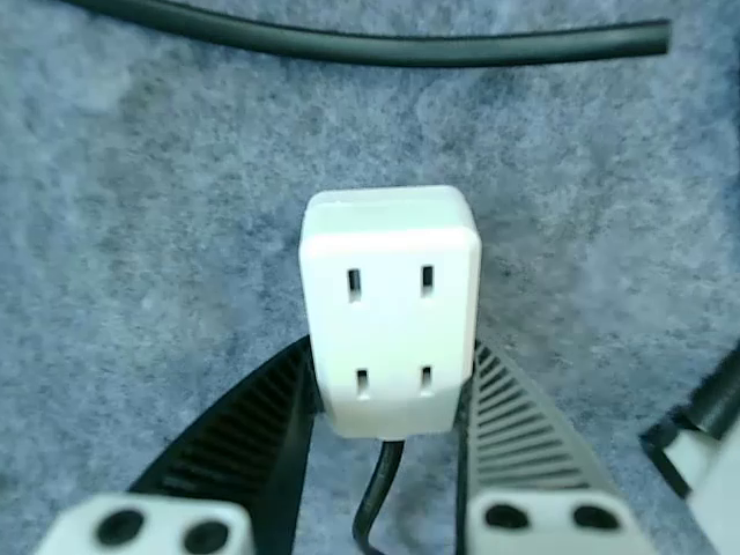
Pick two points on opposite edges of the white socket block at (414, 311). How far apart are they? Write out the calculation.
Actual span ~ 3.2 cm
Endpoints: (308, 317), (475, 309)
Span in pixels = sqrt((475 - 308)**2 + (317 - 309)**2) = 167 px
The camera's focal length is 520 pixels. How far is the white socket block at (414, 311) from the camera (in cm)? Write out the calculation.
Depth = focal length * actual span / span in pixels = 520 * 3.2 / 167 = 10.0 cm
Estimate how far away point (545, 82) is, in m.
0.109
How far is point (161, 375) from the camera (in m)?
0.142
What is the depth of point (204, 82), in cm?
10.8
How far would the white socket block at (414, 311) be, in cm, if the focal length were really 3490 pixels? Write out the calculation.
Depth = focal length * actual span / span in pixels = 3490 * 3.2 / 167 = 66.9 cm
